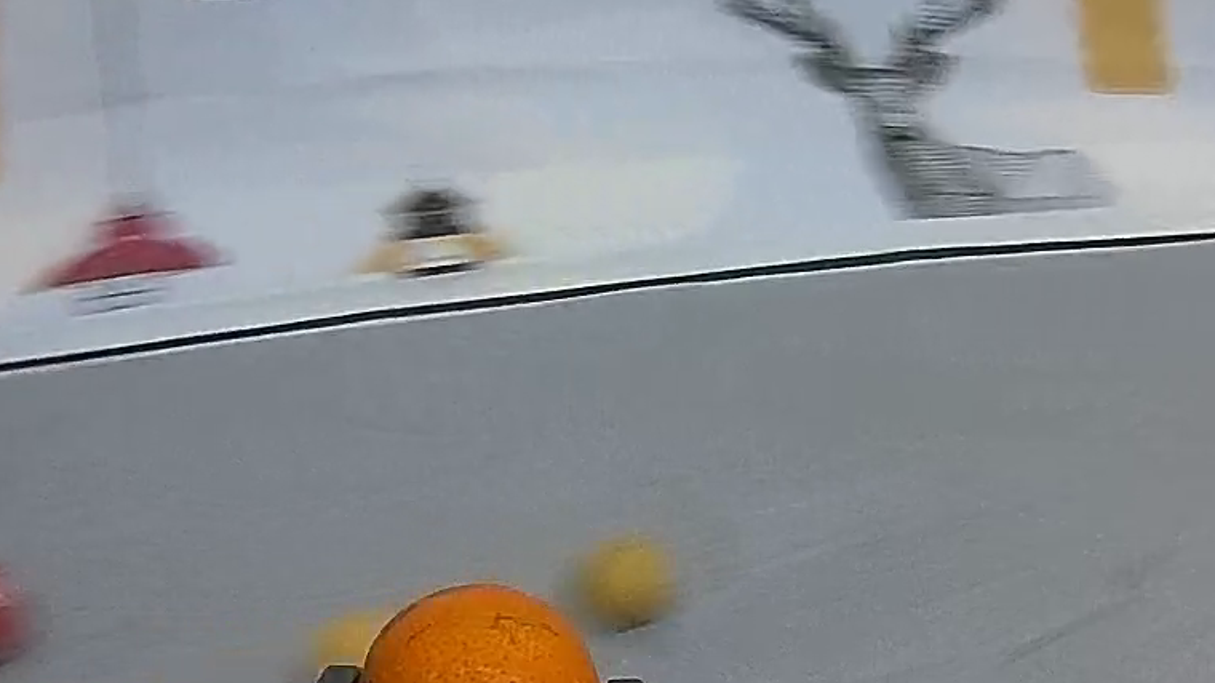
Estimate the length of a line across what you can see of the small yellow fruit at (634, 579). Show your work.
Physical span ≈ 2.7 cm
Endpoints: (579, 593), (673, 570)
Apparent span = √((673 − 579)² + (593 − 570)²) = 97 px
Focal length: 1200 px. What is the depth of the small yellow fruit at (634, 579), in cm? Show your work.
Depth = focal length × physical span ÷ apparent span = 1200 × 2.7 ÷ 97 = 33.4 cm
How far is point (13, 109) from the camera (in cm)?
51.3
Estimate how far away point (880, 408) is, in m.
0.392
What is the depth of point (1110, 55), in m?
0.550
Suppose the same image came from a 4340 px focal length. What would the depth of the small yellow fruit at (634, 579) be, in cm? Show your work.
Depth = focal length × physical span ÷ apparent span = 4340 × 2.7 ÷ 97 = 120.8 cm
